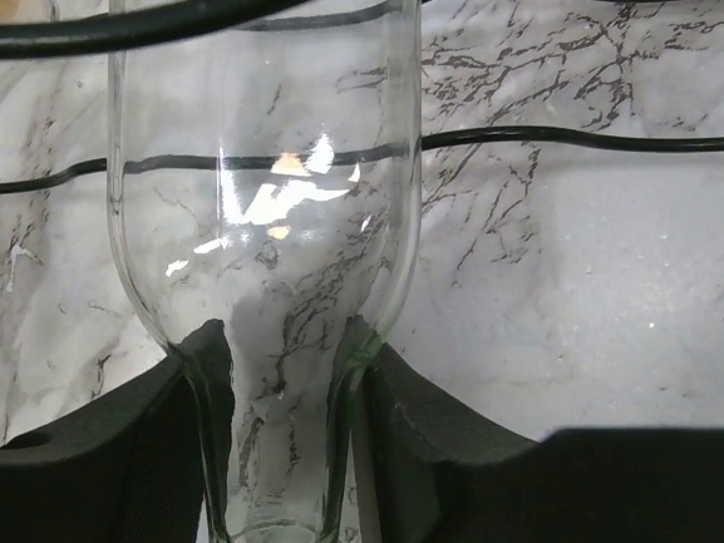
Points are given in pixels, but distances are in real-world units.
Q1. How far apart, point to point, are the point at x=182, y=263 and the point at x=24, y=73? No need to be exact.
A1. ~8 centimeters

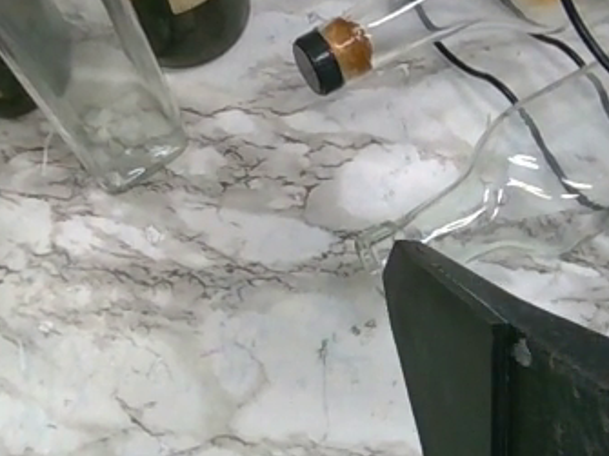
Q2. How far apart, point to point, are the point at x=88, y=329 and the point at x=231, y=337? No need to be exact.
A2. ~7 centimeters

